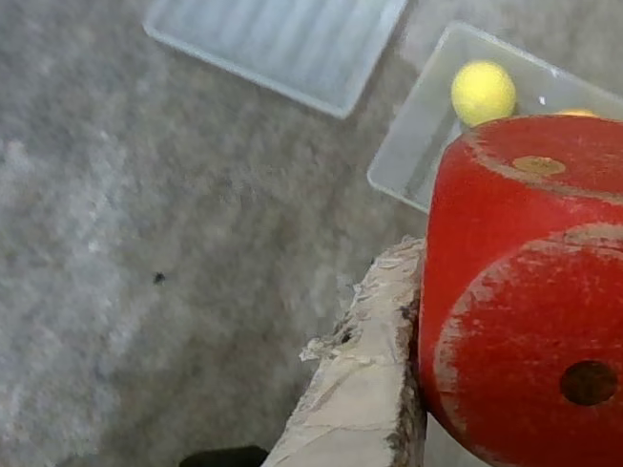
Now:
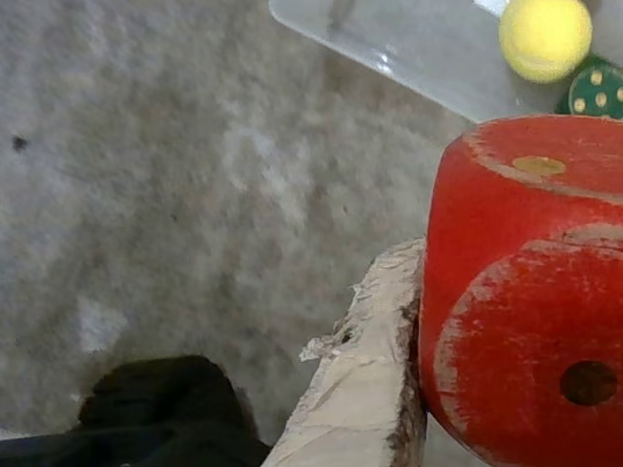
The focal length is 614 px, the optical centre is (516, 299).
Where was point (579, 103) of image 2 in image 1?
hidden
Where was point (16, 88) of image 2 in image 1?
[167, 238]
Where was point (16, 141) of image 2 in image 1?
[157, 276]
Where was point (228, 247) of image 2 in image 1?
[303, 362]
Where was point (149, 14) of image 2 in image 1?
[275, 188]
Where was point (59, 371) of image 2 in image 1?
out of view
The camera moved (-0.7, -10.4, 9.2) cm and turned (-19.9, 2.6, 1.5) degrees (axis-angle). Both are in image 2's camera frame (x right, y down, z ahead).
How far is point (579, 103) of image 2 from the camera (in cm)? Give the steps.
Match in image 1: hidden, so can't triangulate
Depth ≈ 43.1 cm
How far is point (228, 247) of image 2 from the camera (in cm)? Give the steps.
Match in image 1: (303, 362)
Lens distortion: small
With the camera's turn undone = (303, 362) rotated by (19.9, -2.6, -1.5) degrees = (264, 151)
Shift in y = 151 - 247 = -96 px
Pixels from centre = 151 - 299 = -148 px
Depth = (focal length × move down - pixels from centre × move ahead) / shift = (614 × (-10.4) - (-148) × 9.2) / (-96) = (-6385.6 - (-1361.6)) / (-96) = -5024 / (-96) = 52.3 cm
